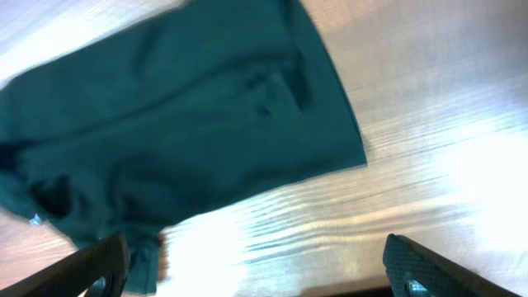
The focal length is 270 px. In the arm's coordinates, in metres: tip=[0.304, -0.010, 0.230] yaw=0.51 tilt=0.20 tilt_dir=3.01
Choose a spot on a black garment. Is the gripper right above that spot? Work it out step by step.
Black garment: at (190, 115)
Where the gripper would land: (295, 116)
Gap right in the picture ≈ -0.136 m
Gap up in the picture ≈ -0.003 m
Picture right, in the arm's axes = (cos(yaw), sin(yaw)) = (cos(0.51), sin(0.51)) = (0.873, 0.488)
Picture up, in the arm's axes = (-sin(yaw), cos(yaw)) = (-0.488, 0.873)
Move = gap right * picture right + gap up * picture up = -0.136 * (0.873, 0.488) + (-0.003) * (-0.488, 0.873) = (-0.117, -0.069) m
New position = tip + move = (0.304, -0.010) + (-0.117, -0.069) = (0.187, -0.079) m
Length of the move = sqrt((-0.117)^2 + (-0.069)^2) = 0.136 m
Lined up (within 0.02 m)? 0.136 >= 0.02, so no
